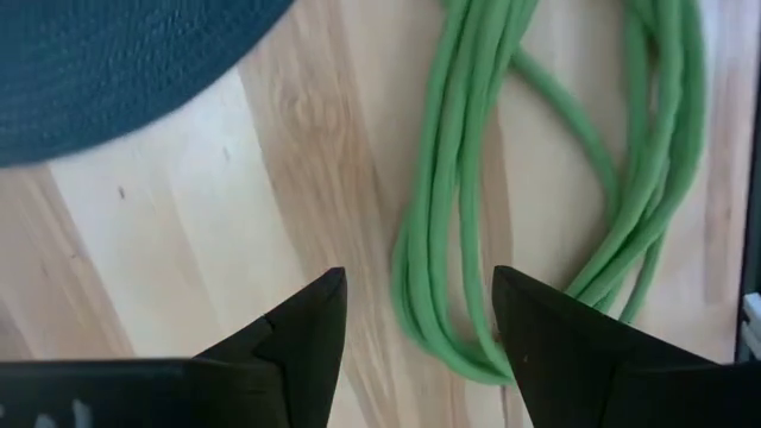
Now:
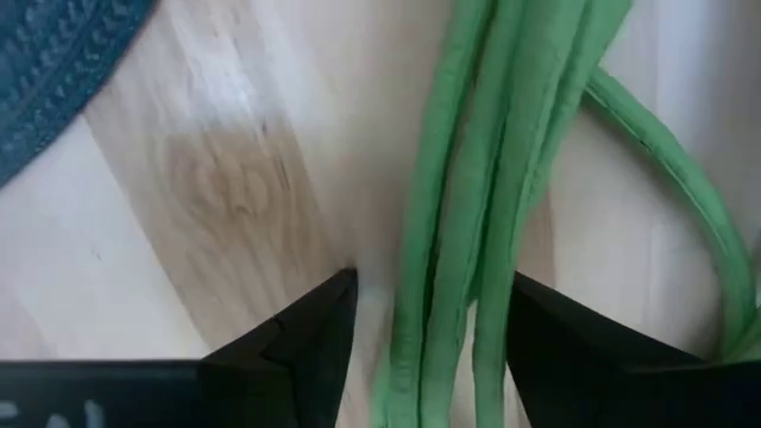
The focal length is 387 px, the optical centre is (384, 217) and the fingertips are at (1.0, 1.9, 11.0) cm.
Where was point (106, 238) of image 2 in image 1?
[234, 144]
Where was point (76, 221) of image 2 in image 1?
[218, 132]
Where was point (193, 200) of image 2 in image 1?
[291, 121]
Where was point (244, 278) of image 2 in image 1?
[316, 177]
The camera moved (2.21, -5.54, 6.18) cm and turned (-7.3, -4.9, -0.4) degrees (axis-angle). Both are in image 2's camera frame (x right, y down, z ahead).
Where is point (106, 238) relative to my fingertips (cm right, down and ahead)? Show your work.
In image 1: (234, 144)
Lens distortion: small
With the camera's turn undone = (234, 144) rotated by (7.3, 4.9, 0.4) degrees = (267, 93)
Shift in x = 267 − 106 = 161 px
Pixels from centre = 267 − 384 = -117 px
Depth = (focal length × move right − pixels from centre × move ahead) ÷ shift = (387 × 2.21 − (-117) × 6.18) ÷ 161 = (855.27 − (-723.06)) ÷ 161 = 1578.33 ÷ 161 = 9.8 cm
Right of the camera = (x − centre x) × depth ÷ focal length = (106 − 384) × 9.8 ÷ 387 = -7.0 cm
Down from the camera = (y − centre y) × depth ÷ focal length = (238 − 217) × 9.8 ÷ 387 = 0.5 cm
From the fingertips = (right, down, depth) − fingertips = (-7.0, 0.5, 9.8) − (1.0, 1.9, 11.0) = (-8.0, -1.4, -1.2) cm
Is that point where the fingertips would close? no
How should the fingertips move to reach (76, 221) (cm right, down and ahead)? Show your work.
In image 1: (218, 132)
Lens distortion: small
With the camera's turn undone = (218, 132) rotated by (7.3, 4.9, 0.4) degrees = (251, 81)
Shift in x = 251 − 76 = 175 px
Pixels from centre = 251 − 384 = -133 px
Depth = (focal length × move right − pixels from centre × move ahead) ÷ shift = (387 × 2.21 − (-133) × 6.18) ÷ 175 = (855.27 − (-821.94)) ÷ 175 = 1677.21 ÷ 175 = 9.6 cm
Right of the camera = (x − centre x) × depth ÷ focal length = (76 − 384) × 9.6 ÷ 387 = -7.6 cm
Down from the camera = (y − centre y) × depth ÷ focal length = (221 − 217) × 9.6 ÷ 387 = 0.1 cm
From the fingertips = (right, down, depth) − fingertips = (-7.6, 0.1, 9.6) − (1.0, 1.9, 11.0) = (-8.6, -1.8, -1.4) cm
Is that point where the fingertips would close? no
